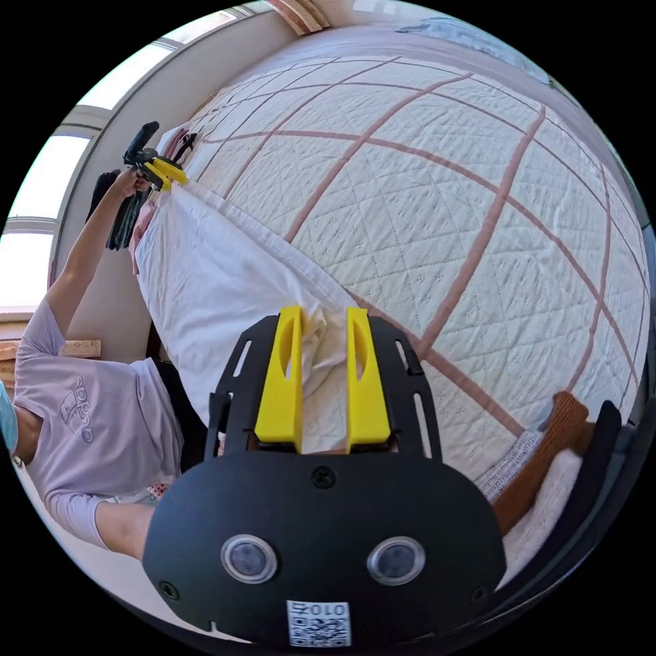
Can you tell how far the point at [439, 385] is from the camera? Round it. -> Close to 0.15 m.
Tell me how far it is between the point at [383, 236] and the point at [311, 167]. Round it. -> The distance is about 0.15 m.
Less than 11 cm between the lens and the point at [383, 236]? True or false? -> false
